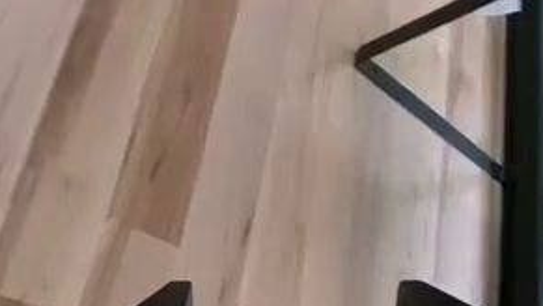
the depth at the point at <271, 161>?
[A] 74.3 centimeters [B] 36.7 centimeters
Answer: [B] 36.7 centimeters
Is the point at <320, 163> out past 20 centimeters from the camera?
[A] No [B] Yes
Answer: [B] Yes
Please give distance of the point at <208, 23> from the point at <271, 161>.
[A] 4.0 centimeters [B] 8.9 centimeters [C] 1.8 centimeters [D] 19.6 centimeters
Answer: [B] 8.9 centimeters
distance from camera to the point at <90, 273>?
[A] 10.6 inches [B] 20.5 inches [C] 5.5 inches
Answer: [A] 10.6 inches
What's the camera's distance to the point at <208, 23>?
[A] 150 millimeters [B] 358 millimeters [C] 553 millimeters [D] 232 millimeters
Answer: [B] 358 millimeters
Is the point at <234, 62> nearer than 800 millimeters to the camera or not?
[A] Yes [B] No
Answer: [A] Yes
